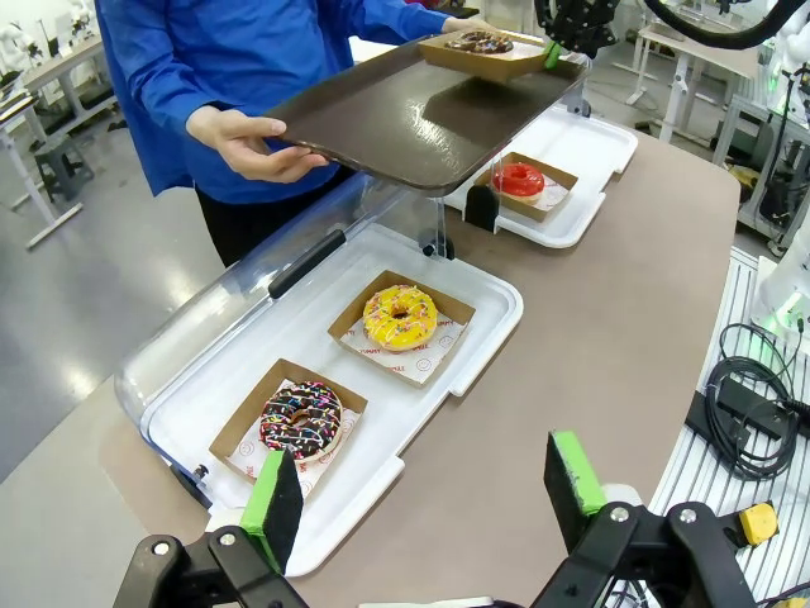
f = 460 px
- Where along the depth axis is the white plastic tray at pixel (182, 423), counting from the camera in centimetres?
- 51.4 centimeters
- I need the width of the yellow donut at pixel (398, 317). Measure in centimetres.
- 9.2 centimeters
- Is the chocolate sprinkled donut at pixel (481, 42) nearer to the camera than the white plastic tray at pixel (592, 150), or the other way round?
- the chocolate sprinkled donut
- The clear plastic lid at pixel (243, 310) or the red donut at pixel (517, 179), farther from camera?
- the red donut
